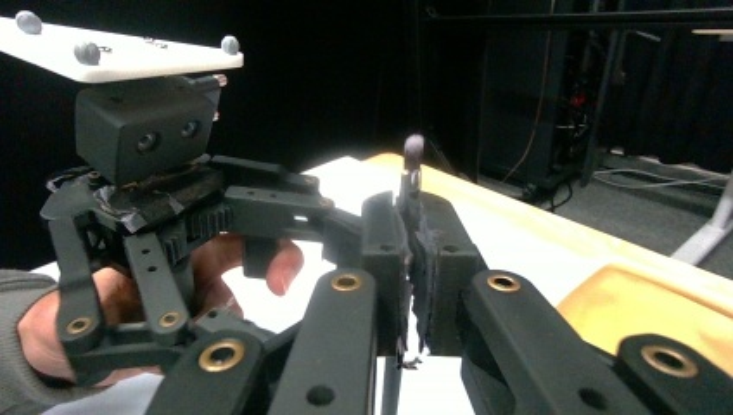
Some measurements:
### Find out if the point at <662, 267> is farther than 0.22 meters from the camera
Yes.

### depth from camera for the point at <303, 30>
1.21 meters.

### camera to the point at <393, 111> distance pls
1.62 meters.

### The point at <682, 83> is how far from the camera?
1.70 meters.

